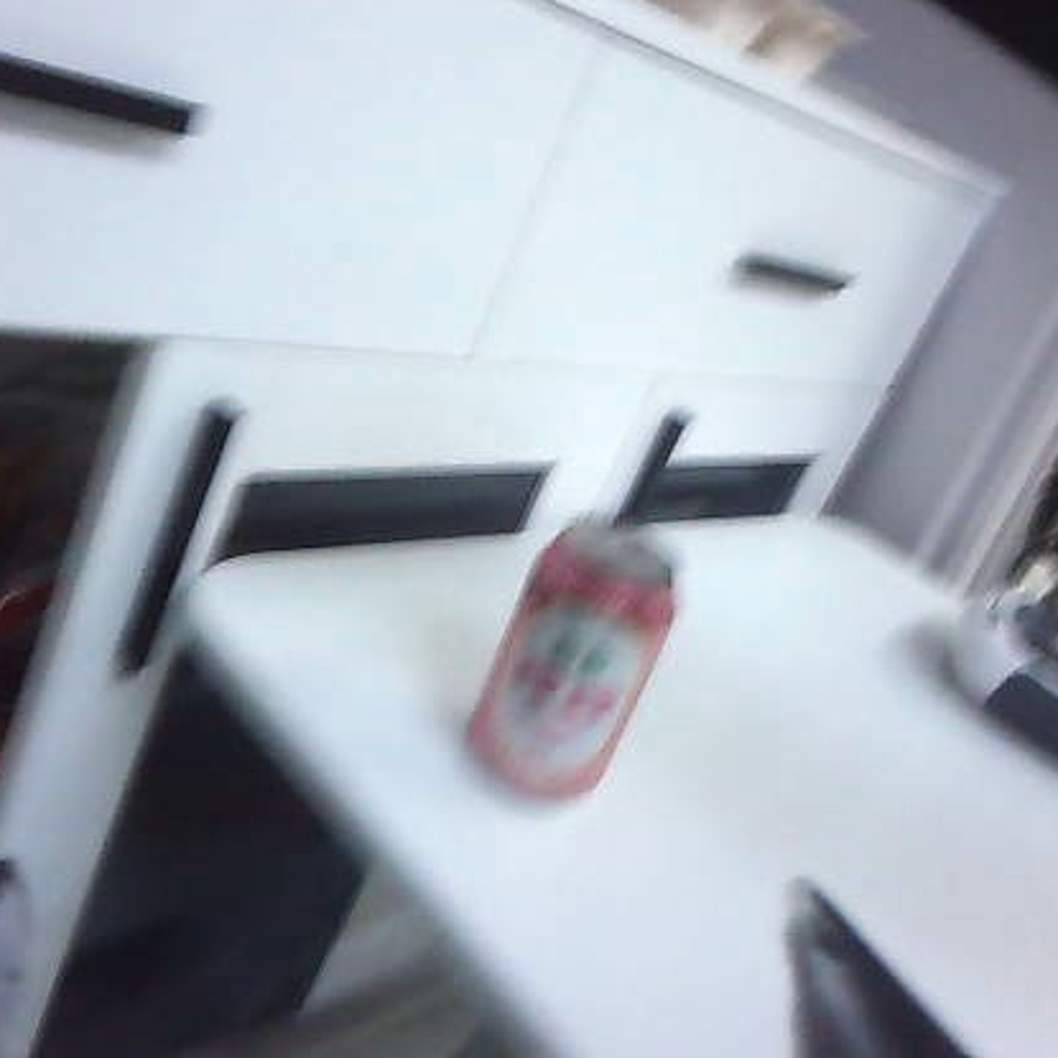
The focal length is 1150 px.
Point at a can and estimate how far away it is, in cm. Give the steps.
Location: (582, 643)
Edges: (520, 789), (630, 528)
Size in the image = √((630 − 520)² + (789 − 528)²) = 283 px
Real size ≈ 12.2 cm
Distance from the camera = focal length × real size / size in the image = 1150 × 12.2 / 283 = 49.6 cm
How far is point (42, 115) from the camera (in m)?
0.418
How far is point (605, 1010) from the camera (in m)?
0.411
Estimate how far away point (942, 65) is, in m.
1.010
